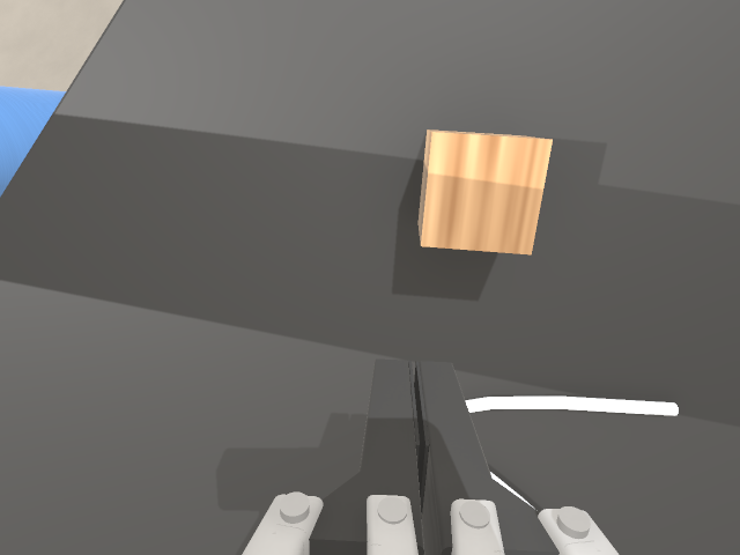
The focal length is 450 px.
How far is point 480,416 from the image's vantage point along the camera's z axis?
235mm

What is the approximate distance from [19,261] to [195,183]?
0.343ft

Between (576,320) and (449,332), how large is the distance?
6.0cm

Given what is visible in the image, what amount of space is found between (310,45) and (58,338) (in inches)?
7.77

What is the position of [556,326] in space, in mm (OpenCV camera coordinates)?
(89, 23, 216)

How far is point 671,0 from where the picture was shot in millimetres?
169

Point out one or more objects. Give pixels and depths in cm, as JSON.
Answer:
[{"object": "cube", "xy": [482, 191], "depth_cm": 15.8}]

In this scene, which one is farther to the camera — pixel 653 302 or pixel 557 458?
pixel 557 458

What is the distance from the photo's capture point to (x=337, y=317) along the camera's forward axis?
0.223 metres

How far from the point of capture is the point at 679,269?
0.202 m

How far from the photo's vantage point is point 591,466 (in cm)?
24.0

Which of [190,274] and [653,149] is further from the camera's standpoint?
[190,274]

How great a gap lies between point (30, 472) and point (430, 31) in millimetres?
327

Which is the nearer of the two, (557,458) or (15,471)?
(557,458)

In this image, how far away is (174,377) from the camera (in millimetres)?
242

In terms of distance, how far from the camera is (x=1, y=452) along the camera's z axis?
0.269 m

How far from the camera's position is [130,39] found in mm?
188

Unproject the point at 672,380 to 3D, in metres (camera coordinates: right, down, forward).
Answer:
(0.148, 0.051, 0.220)
